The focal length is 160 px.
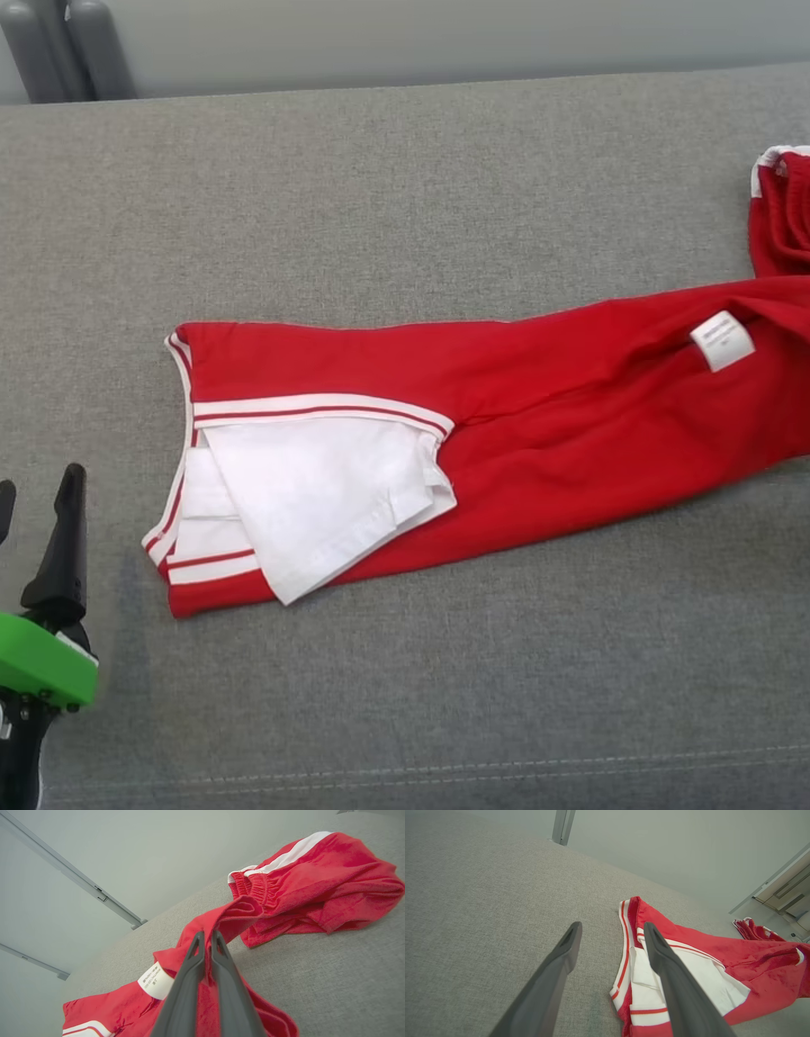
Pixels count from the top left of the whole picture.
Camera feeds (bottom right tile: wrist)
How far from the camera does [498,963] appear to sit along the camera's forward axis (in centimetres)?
13.4

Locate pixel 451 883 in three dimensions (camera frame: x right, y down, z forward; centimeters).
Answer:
(-17.9, -3.7, 16.6)

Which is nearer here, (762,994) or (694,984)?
(694,984)

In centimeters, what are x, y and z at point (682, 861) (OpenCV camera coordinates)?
(32.1, -24.0, 66.1)

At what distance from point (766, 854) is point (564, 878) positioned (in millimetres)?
848

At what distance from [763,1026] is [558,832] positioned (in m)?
0.759

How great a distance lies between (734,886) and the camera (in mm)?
725

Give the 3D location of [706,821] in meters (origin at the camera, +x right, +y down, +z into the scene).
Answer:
(0.367, -0.358, 0.558)

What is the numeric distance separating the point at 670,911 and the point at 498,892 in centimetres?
29.8

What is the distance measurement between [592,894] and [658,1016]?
18.6cm

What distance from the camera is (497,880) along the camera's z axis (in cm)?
19.4

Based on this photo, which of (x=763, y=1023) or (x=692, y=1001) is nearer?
(x=692, y=1001)

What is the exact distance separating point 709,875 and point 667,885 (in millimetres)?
189

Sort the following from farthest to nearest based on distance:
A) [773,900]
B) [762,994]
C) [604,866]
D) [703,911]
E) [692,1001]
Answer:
[773,900] > [703,911] > [604,866] > [762,994] > [692,1001]

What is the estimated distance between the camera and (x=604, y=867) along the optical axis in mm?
348

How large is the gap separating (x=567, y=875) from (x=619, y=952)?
159 millimetres

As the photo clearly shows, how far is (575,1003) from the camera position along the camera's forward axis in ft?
0.460

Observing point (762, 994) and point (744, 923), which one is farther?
point (744, 923)

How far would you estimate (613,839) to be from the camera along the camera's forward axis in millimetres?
612

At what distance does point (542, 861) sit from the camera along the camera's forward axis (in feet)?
0.860

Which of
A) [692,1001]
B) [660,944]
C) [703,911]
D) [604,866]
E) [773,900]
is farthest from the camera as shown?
[773,900]

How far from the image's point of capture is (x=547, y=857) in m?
0.278

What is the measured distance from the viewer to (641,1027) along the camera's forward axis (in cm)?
13.1
